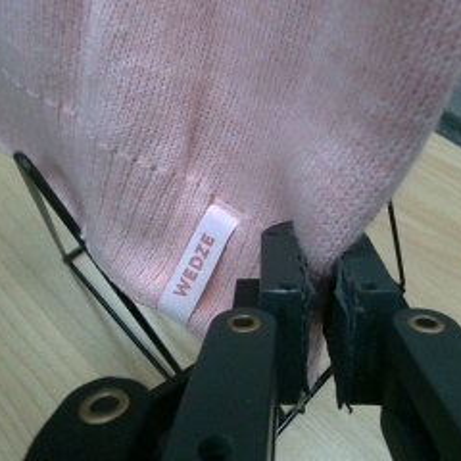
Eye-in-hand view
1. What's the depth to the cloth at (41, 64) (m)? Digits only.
0.112
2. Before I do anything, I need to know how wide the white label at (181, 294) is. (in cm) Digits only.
1.1
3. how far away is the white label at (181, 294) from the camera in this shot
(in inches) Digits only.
5.5
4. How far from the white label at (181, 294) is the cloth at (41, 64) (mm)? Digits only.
79
